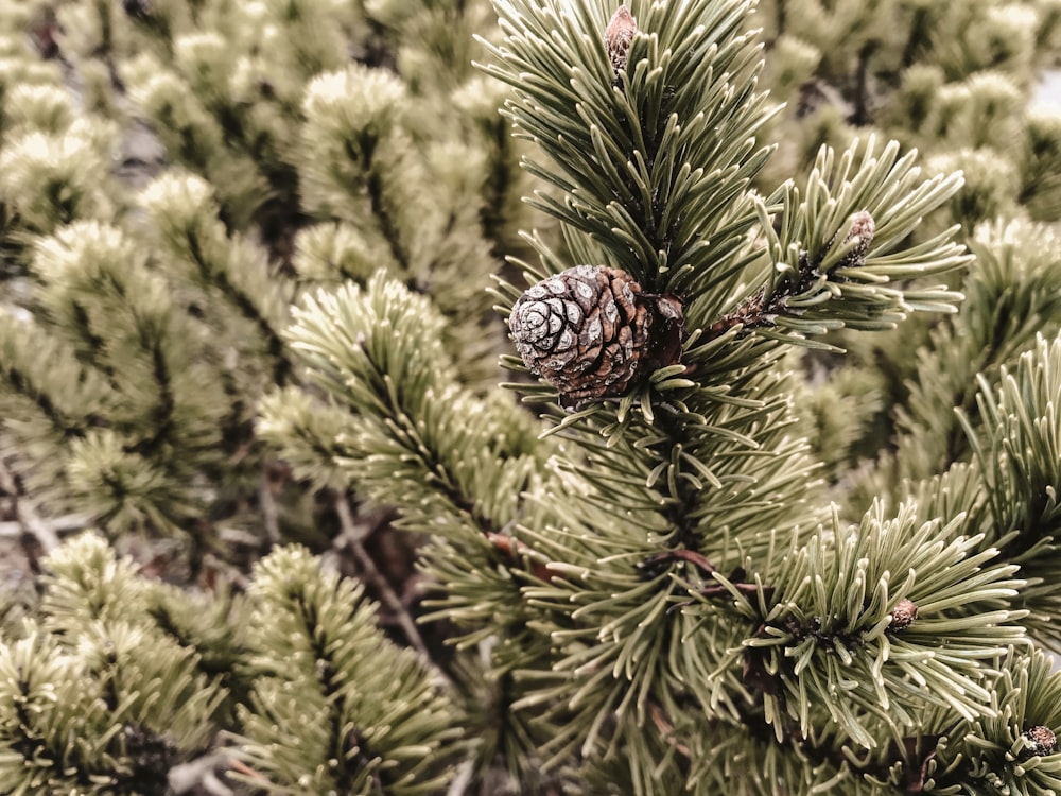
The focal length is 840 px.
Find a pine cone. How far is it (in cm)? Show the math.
Pixel: (595, 331)
Opposite edges: (512, 331), (680, 333)
Apparent span = √((680 - 512)² + (333 - 331)²) = 168 px
True span ≈ 3.7 cm
Depth = focal length · true span / apparent span = 840 · 3.7 / 168 = 18.5 cm
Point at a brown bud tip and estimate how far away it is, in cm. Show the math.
Pixel: (620, 37)
Opposite edges: (615, 73), (624, 5)
Apparent span = √((624 - 615)² + (73 - 5)²) = 69 px
True span ≈ 1.4 cm
Depth = focal length · true span / apparent span = 840 · 1.4 / 69 = 17.0 cm
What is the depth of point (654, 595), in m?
0.257
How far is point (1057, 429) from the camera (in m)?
0.217
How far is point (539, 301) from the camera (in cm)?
18.1
